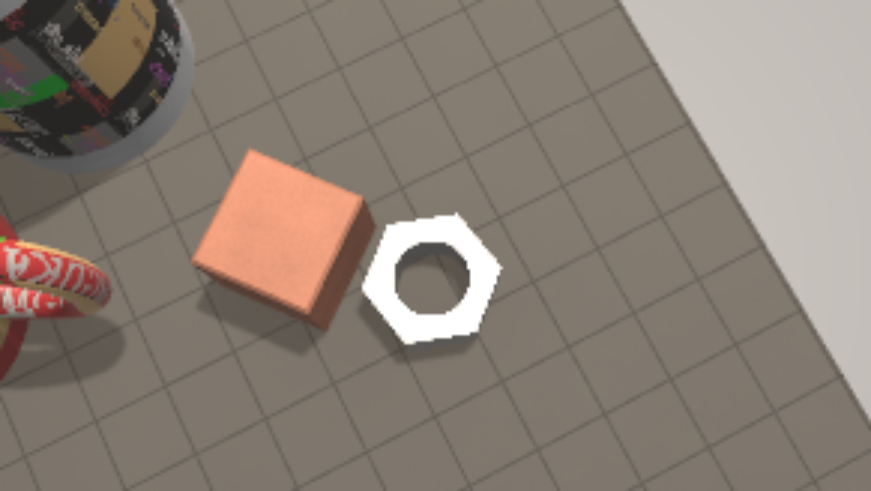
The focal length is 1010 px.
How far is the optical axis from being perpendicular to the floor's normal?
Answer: 77°.
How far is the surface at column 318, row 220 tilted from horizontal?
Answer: 0°.
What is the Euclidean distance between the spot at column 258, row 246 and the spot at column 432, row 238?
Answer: 4.6 cm.
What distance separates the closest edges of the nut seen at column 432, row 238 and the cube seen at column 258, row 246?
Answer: 0.6 cm.
